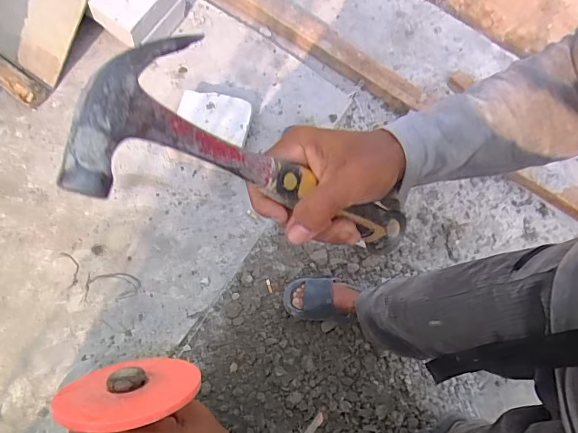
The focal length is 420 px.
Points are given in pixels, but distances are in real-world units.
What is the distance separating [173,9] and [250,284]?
2.931 feet

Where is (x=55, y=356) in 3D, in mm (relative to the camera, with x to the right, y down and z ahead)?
(-631, 379, 1047)

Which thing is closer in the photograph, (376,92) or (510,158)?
(510,158)

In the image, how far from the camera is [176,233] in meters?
1.182

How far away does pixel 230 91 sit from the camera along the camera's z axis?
4.390 ft

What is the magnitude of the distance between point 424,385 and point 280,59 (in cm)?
108.2

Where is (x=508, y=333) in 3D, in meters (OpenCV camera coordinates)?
(0.265, 0.144, 0.522)

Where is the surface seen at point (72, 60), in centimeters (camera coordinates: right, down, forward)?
(-74.1, -52.8, 140.5)

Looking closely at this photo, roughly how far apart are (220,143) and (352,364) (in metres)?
1.020

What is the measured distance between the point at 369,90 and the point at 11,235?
3.877ft

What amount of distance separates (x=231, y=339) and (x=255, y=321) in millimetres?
84

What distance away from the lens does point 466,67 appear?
1527 mm

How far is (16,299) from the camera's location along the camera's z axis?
1.075 metres

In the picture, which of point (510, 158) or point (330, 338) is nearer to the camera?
point (510, 158)

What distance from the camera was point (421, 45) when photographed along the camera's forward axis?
1.527m

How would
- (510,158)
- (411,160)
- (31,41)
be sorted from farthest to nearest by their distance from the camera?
(31,41) > (510,158) > (411,160)

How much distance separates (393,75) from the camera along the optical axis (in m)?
1.429

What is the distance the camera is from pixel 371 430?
1.122 m

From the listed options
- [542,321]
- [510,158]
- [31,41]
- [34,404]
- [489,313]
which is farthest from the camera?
[31,41]

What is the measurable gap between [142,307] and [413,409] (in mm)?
797

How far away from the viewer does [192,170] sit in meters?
1.249

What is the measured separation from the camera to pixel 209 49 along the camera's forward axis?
1368 mm
